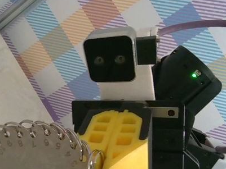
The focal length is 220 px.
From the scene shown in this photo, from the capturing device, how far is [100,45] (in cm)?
18.0

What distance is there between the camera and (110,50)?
0.181 metres

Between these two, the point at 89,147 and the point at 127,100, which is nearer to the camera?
the point at 89,147

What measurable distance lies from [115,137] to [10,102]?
444mm

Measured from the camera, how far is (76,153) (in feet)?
0.424

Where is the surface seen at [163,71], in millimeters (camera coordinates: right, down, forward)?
(58, -15, 268)

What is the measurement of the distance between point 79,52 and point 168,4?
0.295m

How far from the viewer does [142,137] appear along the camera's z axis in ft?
0.483

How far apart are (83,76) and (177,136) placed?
21.71 inches

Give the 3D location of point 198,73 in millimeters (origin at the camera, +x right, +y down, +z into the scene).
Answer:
(92, -11, 253)

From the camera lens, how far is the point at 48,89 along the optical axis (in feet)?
2.422

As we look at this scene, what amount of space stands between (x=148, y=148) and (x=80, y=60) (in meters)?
0.600

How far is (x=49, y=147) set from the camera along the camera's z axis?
13.5 cm

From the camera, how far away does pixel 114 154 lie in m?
0.135

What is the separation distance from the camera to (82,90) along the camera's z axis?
0.724m

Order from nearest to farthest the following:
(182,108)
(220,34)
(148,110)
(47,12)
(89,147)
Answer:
(89,147), (148,110), (182,108), (220,34), (47,12)

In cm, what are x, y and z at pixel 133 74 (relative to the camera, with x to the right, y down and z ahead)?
(1.6, -0.8, 18.9)

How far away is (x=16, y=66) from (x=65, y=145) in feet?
1.903

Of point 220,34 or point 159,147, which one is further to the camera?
point 220,34

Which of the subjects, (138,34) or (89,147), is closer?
(89,147)

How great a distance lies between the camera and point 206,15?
662mm

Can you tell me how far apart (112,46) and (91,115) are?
0.058 m

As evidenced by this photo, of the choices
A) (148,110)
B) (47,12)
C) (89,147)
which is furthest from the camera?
(47,12)
